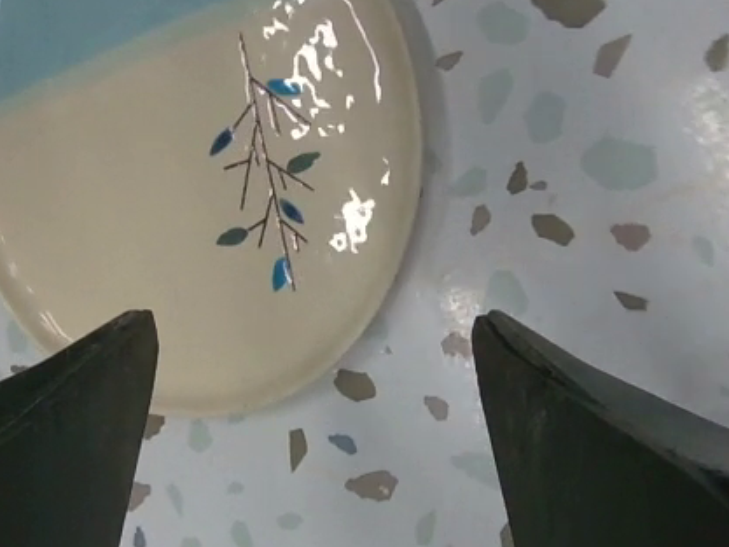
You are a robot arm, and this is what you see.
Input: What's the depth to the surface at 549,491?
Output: 0.107m.
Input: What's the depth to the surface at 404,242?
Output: 0.234m.
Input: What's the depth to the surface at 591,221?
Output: 0.218m.
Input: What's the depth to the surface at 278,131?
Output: 0.239m.
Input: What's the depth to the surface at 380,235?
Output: 0.238m.
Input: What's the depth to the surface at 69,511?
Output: 0.099m.
